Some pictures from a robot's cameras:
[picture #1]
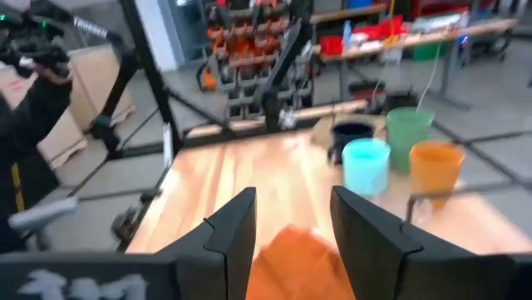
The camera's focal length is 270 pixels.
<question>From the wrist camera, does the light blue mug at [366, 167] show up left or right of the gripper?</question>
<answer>right</answer>
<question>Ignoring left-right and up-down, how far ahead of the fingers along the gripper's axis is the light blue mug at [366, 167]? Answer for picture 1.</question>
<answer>35.7 cm</answer>
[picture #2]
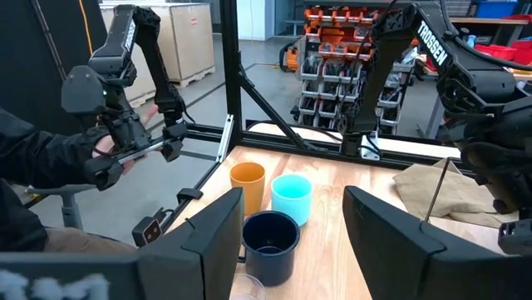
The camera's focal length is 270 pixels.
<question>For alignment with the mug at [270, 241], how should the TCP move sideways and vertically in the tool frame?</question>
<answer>left: 0.4 cm; down: 28.1 cm</answer>
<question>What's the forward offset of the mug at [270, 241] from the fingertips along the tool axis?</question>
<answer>31.6 cm</answer>
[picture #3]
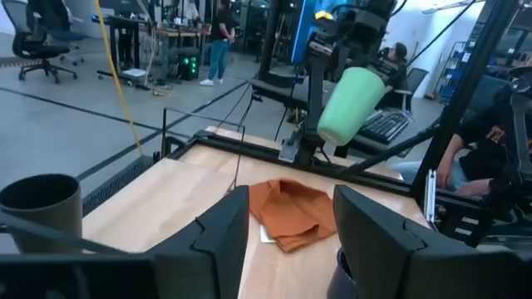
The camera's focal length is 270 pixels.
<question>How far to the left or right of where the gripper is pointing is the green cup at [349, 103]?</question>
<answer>right: 12.2 cm</answer>
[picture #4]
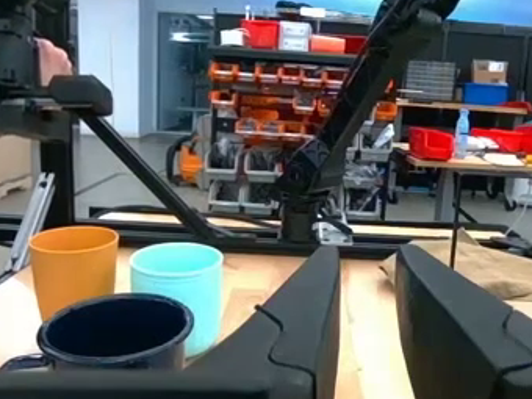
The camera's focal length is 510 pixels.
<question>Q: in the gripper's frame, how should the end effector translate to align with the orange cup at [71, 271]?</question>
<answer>left: 22.8 cm; down: 17.7 cm</answer>
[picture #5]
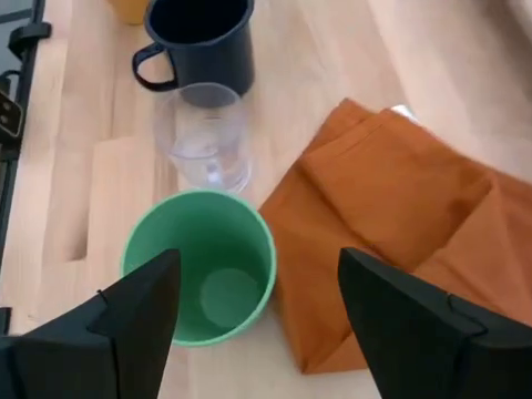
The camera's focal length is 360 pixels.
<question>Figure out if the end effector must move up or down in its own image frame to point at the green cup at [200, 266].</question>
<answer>down</answer>
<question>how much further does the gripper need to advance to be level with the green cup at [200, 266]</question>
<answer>15.6 cm</answer>
